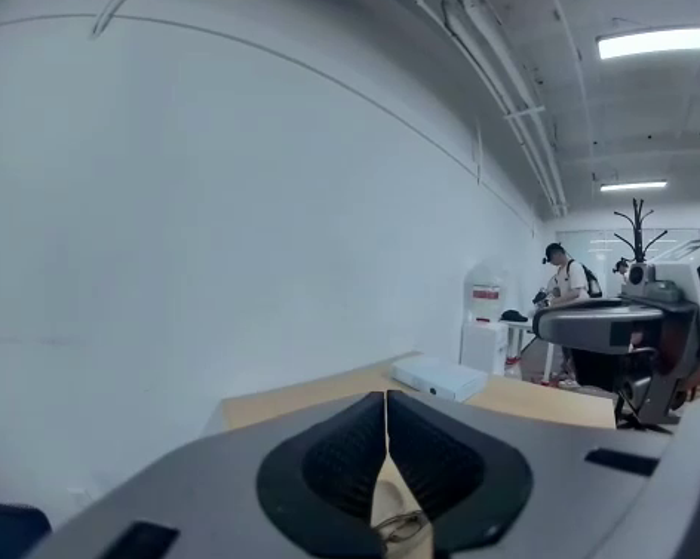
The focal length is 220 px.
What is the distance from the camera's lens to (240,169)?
70.1 cm

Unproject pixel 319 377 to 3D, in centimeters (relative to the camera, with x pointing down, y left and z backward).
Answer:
(41.2, 13.4, -90.5)

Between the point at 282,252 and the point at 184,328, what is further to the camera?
the point at 282,252

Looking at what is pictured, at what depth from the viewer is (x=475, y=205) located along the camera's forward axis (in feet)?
5.503

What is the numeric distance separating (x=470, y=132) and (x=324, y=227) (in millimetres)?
1865

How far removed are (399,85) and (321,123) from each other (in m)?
0.751

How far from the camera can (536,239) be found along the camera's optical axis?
3171 mm

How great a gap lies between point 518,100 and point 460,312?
80.91 inches

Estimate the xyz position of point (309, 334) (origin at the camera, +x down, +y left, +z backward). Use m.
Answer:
(0.218, 0.164, -0.878)

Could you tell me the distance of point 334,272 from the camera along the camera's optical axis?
0.936 metres

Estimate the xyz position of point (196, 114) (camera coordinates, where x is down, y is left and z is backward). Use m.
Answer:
(-0.543, 0.534, -0.586)

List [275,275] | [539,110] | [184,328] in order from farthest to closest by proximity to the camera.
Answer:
[539,110] > [275,275] > [184,328]

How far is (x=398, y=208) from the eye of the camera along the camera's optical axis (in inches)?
44.63

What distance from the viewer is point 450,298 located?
1460 mm

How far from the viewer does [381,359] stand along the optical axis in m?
1.103

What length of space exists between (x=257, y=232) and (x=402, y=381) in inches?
31.27

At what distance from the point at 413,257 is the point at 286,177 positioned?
0.771 meters

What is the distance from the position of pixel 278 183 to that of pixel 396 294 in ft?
2.512

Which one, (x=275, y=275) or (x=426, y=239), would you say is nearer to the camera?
(x=275, y=275)

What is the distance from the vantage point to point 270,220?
77.6 cm

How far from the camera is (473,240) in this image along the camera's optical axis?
166.0 centimetres

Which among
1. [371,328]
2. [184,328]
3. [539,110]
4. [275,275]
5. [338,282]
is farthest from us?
[539,110]
